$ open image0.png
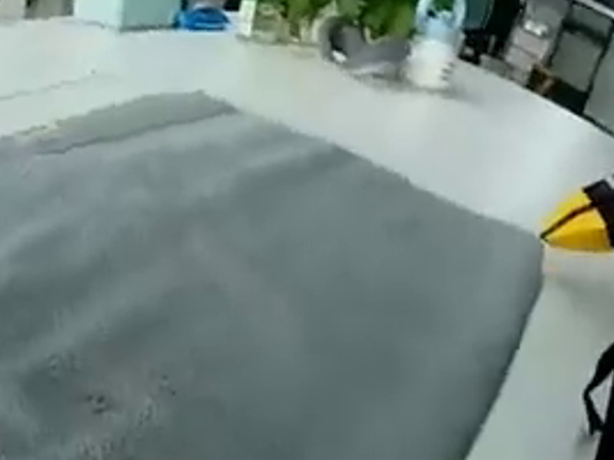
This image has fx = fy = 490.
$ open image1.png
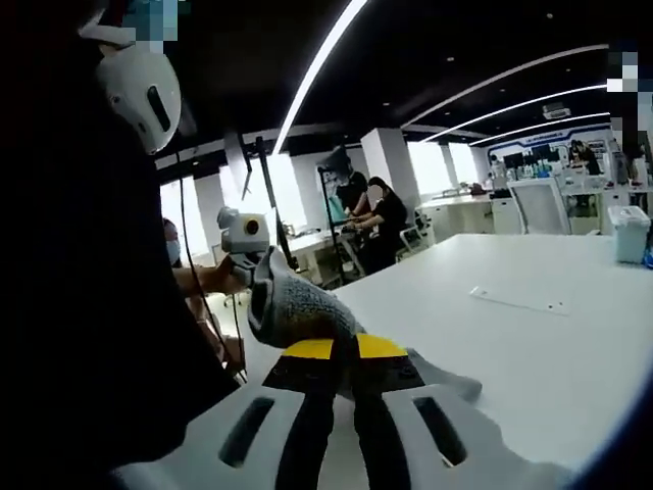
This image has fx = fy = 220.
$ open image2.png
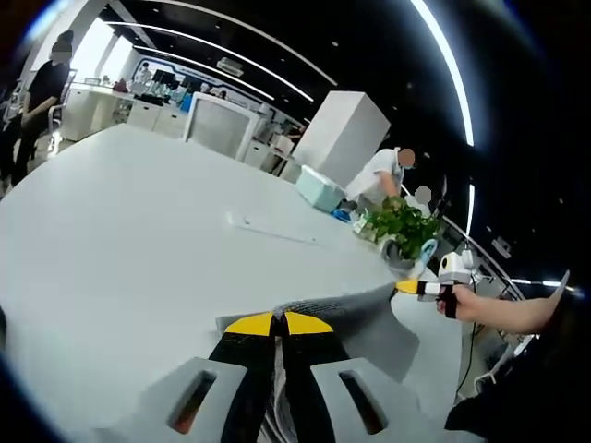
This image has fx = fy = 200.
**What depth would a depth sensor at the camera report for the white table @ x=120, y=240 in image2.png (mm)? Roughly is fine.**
Approx. 178 mm.

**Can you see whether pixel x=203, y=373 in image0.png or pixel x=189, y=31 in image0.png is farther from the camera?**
Pixel x=189, y=31 in image0.png.

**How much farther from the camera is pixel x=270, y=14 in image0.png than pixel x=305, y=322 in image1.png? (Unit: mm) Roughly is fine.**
743 mm.

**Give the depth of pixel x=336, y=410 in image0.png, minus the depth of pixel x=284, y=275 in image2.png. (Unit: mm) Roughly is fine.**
-144 mm.

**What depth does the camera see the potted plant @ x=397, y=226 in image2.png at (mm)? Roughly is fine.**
Approx. 739 mm.

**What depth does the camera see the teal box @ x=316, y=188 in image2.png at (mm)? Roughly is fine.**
Approx. 855 mm.

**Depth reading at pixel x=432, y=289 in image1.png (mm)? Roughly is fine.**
Approx. 601 mm.

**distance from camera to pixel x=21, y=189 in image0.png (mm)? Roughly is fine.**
Approx. 257 mm.

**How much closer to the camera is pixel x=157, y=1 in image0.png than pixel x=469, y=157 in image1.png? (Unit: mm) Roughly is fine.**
4556 mm.

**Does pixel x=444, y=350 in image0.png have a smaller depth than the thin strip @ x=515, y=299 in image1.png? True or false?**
True.

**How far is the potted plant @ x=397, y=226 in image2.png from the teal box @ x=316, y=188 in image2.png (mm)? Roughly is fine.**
Approx. 398 mm.

